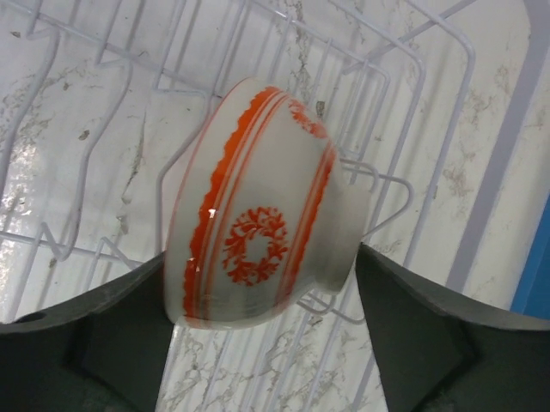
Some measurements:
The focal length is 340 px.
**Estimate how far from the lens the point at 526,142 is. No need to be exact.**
about 13 in

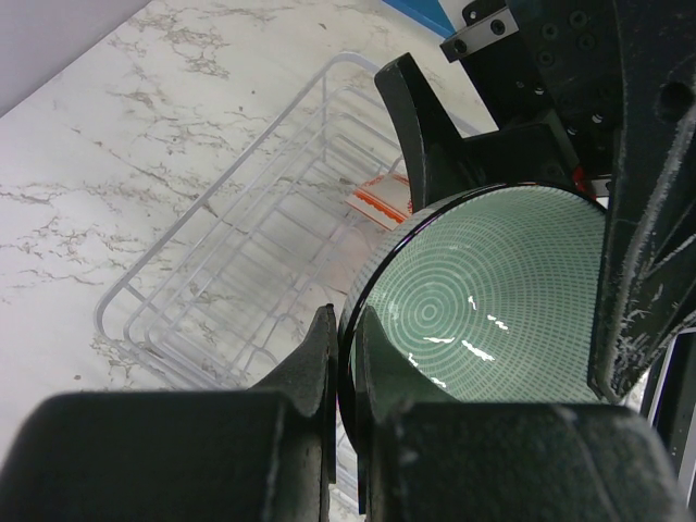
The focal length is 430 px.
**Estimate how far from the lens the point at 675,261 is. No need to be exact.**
about 5 in

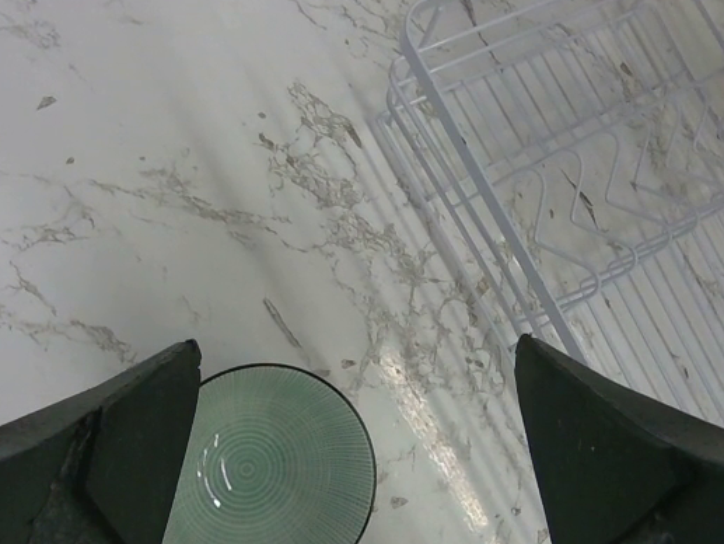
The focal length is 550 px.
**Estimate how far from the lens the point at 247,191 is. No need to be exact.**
about 14 in

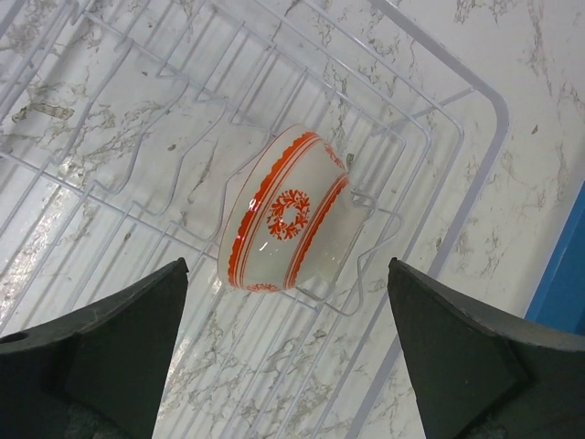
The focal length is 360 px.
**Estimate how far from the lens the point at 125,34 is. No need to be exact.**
about 11 in

